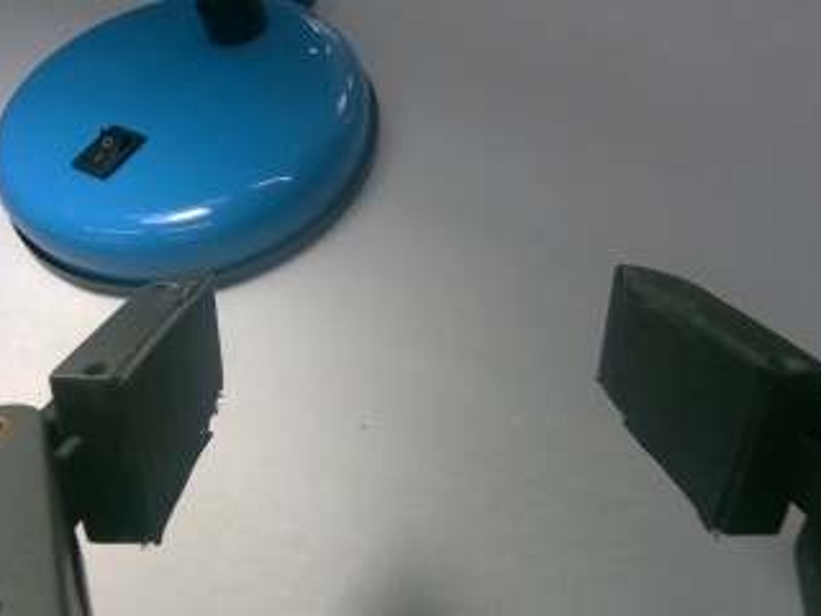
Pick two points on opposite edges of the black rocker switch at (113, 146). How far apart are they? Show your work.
Actual span ≈ 2.0 cm
Opposite edges: (87, 172), (129, 131)
Span in pixels = √((129 − 87)² + (172 − 131)²) = 59 px
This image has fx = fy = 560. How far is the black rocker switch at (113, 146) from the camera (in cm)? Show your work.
Distance = focal length × actual span / span in pixels = 560 × 2.0 / 59 = 19.0 cm
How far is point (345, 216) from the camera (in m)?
0.19
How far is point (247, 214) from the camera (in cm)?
17.1
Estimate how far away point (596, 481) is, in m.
0.14
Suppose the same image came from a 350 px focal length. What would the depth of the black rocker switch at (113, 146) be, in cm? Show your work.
Distance = focal length × actual span / span in pixels = 350 × 2.0 / 59 = 11.9 cm
